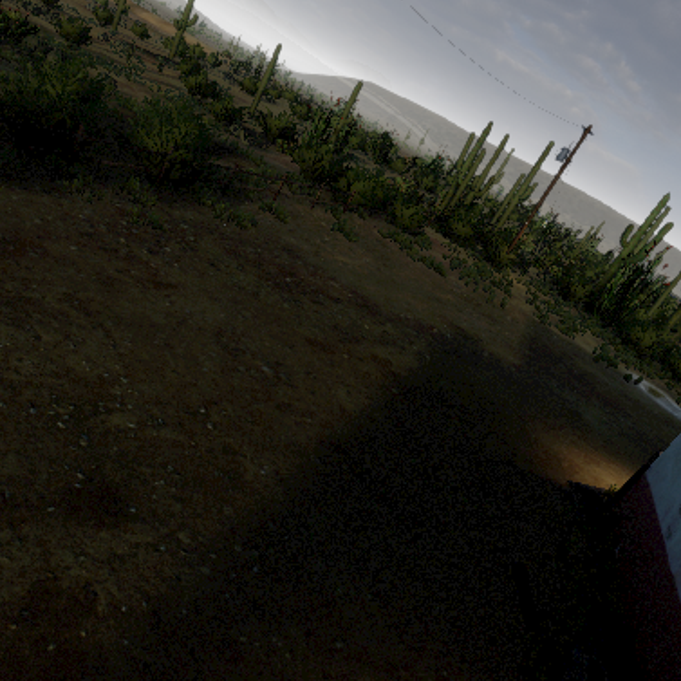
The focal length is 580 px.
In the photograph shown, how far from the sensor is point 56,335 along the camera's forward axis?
6.25m

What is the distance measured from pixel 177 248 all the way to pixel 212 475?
638 cm

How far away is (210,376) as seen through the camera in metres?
7.10

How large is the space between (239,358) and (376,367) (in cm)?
292

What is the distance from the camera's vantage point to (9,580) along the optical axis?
3725 mm

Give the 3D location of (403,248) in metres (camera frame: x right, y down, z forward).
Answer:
(2.34, -3.53, 22.08)

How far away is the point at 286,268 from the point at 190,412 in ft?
23.2

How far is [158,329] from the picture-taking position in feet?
24.4

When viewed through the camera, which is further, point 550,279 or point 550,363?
point 550,279

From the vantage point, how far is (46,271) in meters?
7.51

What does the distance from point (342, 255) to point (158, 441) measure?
11737 mm

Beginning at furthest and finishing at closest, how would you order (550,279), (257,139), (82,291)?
1. (550,279)
2. (257,139)
3. (82,291)

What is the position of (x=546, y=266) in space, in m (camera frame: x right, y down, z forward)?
(15.87, -5.80, 45.48)

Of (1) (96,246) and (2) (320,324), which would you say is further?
(2) (320,324)

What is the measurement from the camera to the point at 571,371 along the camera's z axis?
18.6 m

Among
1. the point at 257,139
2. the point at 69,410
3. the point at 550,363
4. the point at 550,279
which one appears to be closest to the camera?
the point at 69,410

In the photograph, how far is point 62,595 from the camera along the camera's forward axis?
12.5ft

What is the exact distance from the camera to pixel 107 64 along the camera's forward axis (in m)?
32.7

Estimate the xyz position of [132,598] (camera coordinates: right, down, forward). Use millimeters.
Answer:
(-1487, 1832, 4051)

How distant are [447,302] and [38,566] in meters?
15.6

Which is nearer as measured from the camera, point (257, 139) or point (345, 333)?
point (345, 333)

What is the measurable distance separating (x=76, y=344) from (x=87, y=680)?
3.73 metres

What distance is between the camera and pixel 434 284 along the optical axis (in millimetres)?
20017
